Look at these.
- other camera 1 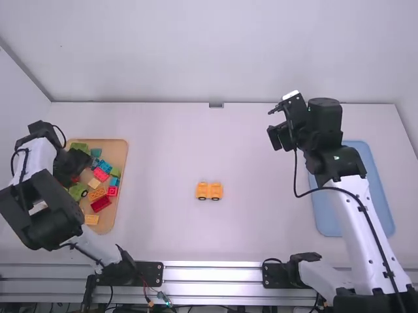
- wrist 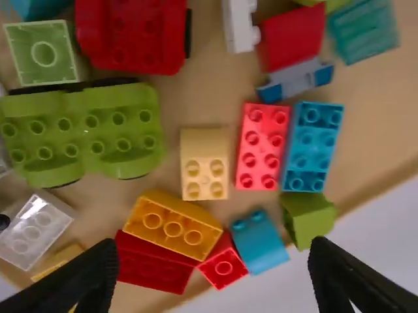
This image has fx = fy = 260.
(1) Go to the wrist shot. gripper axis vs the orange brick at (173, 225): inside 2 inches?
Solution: no
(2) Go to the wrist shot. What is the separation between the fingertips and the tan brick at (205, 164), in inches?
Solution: around 3.3 inches
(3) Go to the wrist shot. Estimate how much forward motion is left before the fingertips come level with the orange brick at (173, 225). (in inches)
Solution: around 3.1 inches
